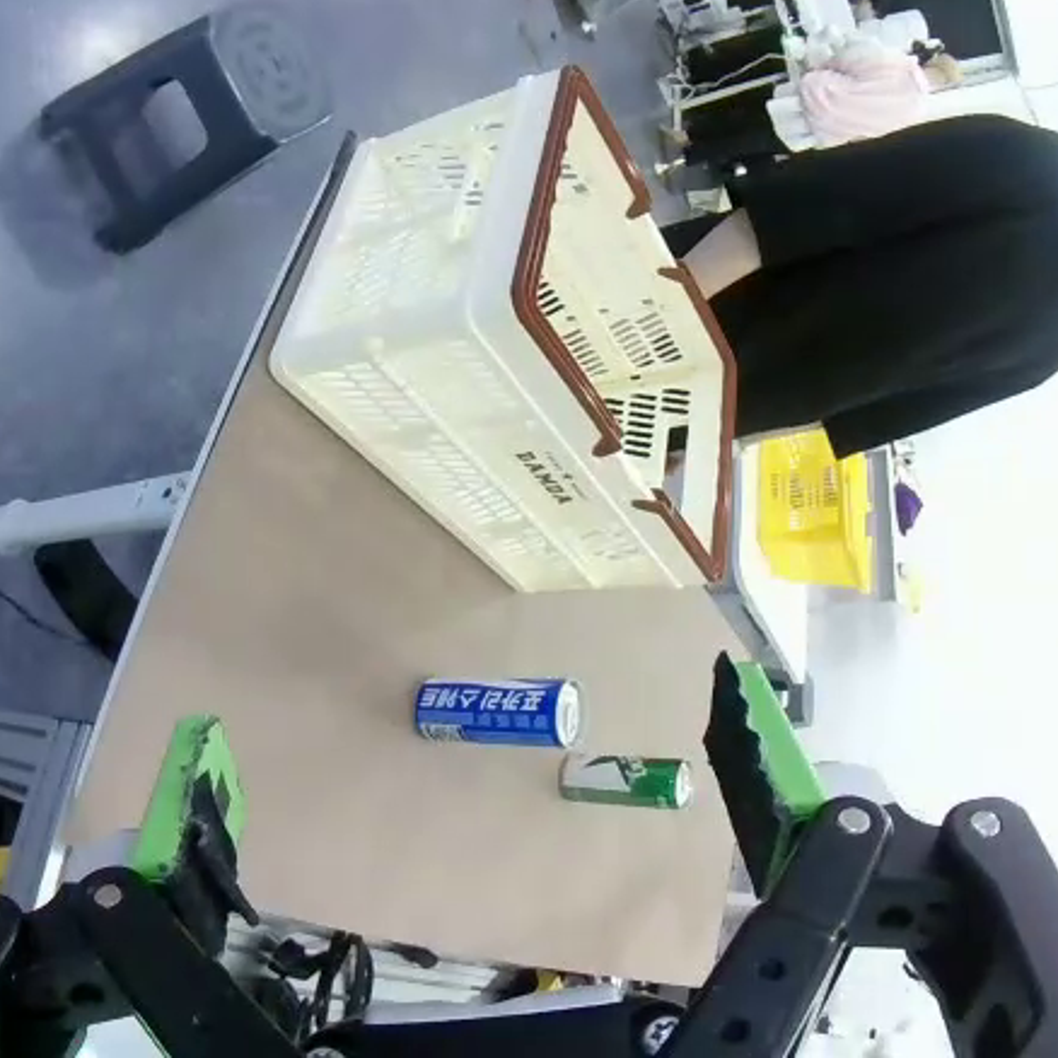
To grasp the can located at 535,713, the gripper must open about 5 cm.
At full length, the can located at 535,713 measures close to 13 cm.
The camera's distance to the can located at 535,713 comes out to 63 cm.
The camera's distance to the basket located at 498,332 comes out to 47 cm.
